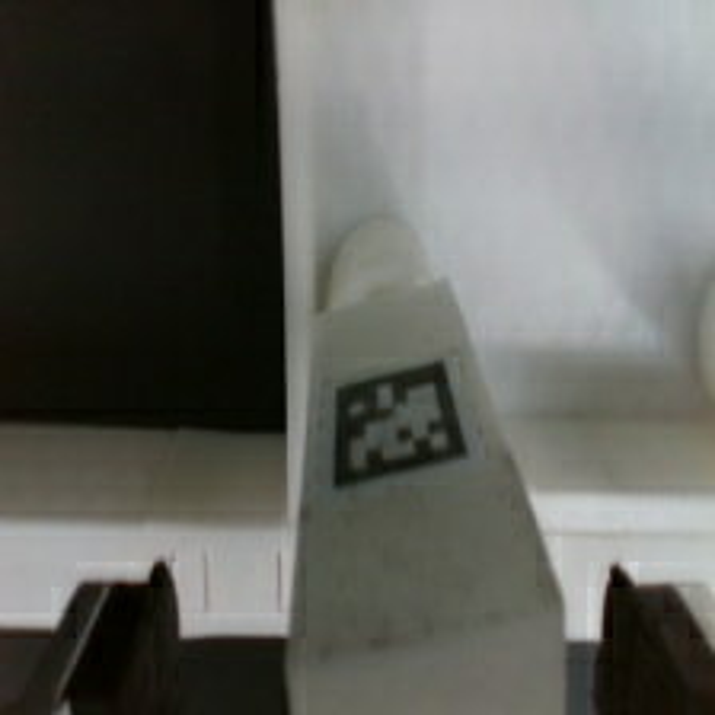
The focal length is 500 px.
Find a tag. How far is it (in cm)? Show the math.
Pixel: (397, 422)
Opposite edges: (335, 437), (453, 408)
Span in the image = √((453 − 335)² + (437 − 408)²) = 122 px
Physical span ≈ 2.1 cm
Distance = focal length × physical span ÷ span in the image = 500 × 2.1 ÷ 122 = 8.6 cm
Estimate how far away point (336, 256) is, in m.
0.149
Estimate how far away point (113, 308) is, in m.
0.152
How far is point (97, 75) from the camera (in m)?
0.137
